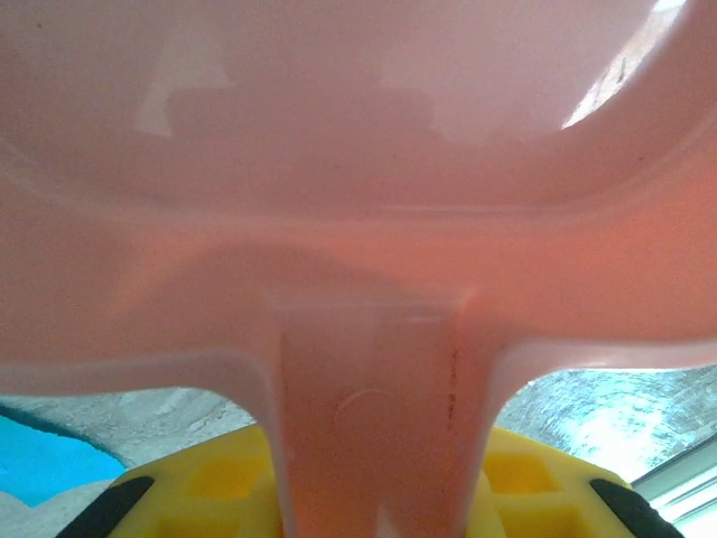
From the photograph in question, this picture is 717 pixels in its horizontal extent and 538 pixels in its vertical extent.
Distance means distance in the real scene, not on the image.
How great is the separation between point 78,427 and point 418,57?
12.4 centimetres

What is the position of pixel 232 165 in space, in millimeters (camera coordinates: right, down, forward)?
(-22, -18, 74)

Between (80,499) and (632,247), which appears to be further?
(80,499)

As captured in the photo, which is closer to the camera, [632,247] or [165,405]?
[632,247]

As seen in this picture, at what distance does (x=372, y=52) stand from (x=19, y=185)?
59 millimetres

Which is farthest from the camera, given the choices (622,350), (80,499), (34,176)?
(80,499)

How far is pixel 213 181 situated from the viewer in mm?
74

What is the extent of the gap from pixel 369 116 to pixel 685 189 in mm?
52

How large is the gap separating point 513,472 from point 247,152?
68mm

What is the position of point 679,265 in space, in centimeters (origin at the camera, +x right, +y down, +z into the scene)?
(4.4, -0.1, 6.0)

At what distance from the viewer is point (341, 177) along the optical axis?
0.076 m

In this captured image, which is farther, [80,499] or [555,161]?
[80,499]

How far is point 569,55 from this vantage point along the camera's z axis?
0.072 meters

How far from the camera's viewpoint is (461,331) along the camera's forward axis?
0.053 meters

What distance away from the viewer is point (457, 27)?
68 millimetres

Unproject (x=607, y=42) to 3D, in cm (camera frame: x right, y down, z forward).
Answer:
(4.0, -3.7, 7.1)

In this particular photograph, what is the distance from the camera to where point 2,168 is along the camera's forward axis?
0.221 ft

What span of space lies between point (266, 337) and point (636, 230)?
2.27 inches

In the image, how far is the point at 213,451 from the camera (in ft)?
0.234

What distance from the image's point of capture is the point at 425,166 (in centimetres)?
7.6

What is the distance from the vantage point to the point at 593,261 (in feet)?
0.208

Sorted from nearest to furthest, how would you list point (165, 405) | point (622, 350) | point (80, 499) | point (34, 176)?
point (622, 350) → point (34, 176) → point (165, 405) → point (80, 499)

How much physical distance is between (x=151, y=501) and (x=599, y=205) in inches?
3.22
